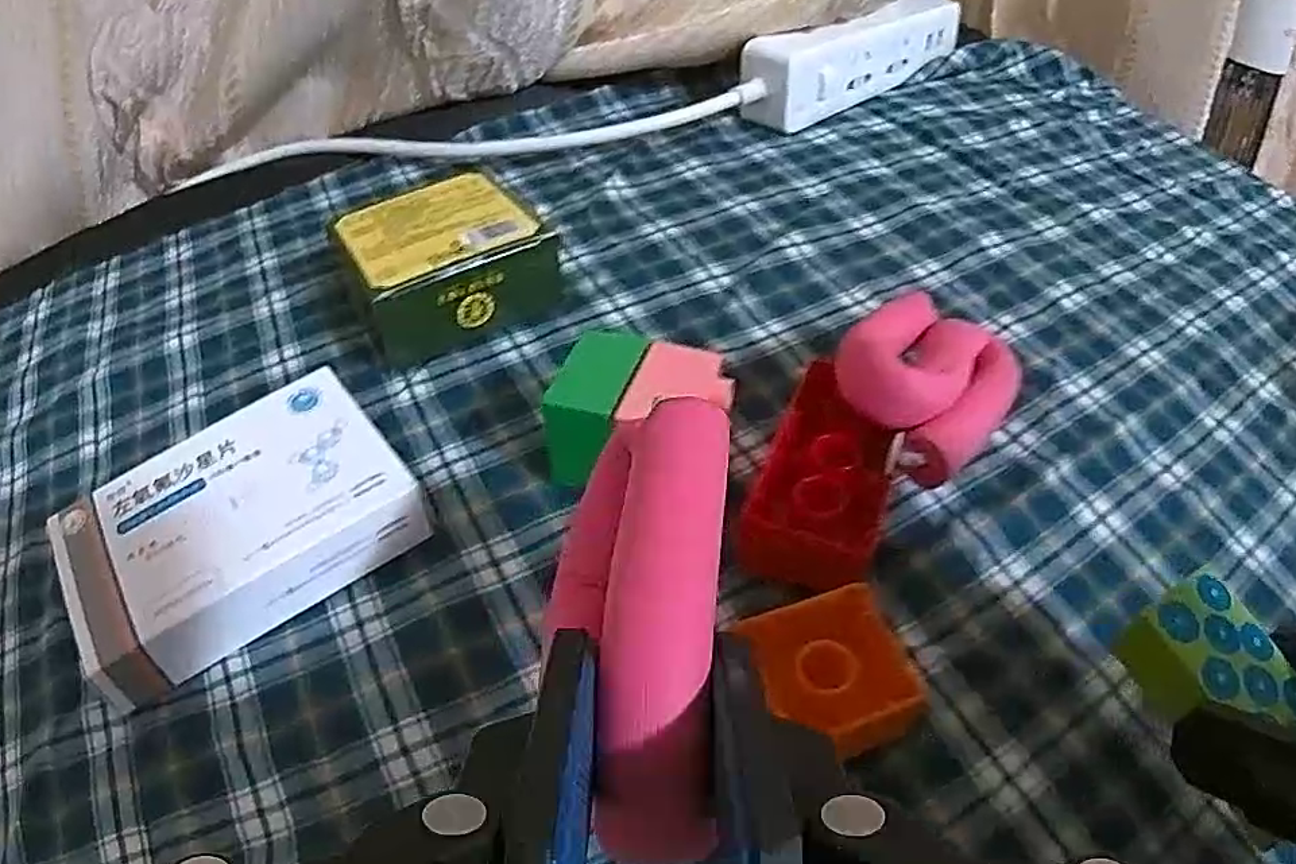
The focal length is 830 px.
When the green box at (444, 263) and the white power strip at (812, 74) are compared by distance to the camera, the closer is the green box.
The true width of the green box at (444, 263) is 68 millimetres.
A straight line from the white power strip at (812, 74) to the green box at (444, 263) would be 227 millimetres long.
